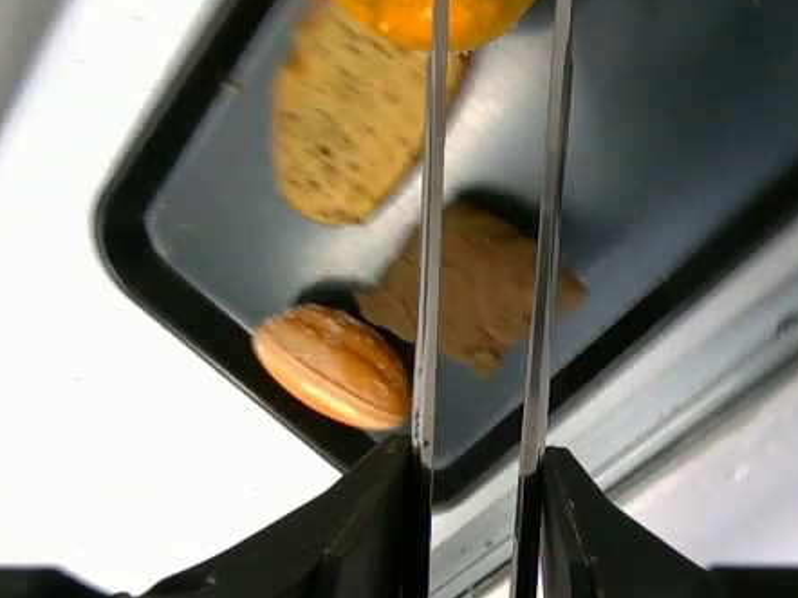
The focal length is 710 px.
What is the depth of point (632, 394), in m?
0.368
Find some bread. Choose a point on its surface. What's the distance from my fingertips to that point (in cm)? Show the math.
Where the fingertips would meet: at (474, 454), depth ≈ 14.9 cm
Bread: at (349, 89), depth ≈ 27.8 cm
Forward = object depth − fingertip depth = 27.8 − 14.9 = 12.9 cm
Right of the fingertips ≈ -5.5 cm
Down from the fingertips ≈ -12.9 cm
Distance = √(forward² + right² + down²) = √(12.9² + (-5.5)² + (-12.9)²) = 19.1 cm
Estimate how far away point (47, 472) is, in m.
0.455
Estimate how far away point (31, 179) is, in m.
0.366
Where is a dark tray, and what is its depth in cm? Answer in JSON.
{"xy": [746, 62], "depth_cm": 29.3}
